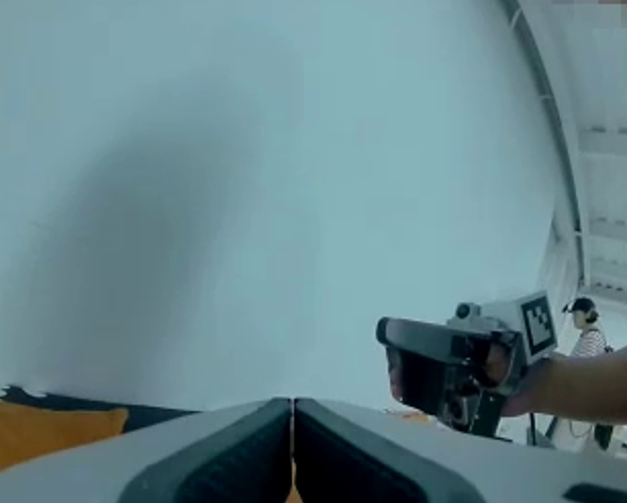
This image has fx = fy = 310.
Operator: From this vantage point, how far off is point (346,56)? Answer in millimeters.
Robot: 713 millimeters.
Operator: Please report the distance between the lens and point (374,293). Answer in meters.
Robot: Depth: 0.93 meters.
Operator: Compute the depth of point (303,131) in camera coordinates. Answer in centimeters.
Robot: 67 centimeters from the camera.
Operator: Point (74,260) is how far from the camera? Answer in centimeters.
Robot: Close to 42 centimeters.
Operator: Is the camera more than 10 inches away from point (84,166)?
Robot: yep
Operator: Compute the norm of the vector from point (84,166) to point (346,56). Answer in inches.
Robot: 26 inches or so.
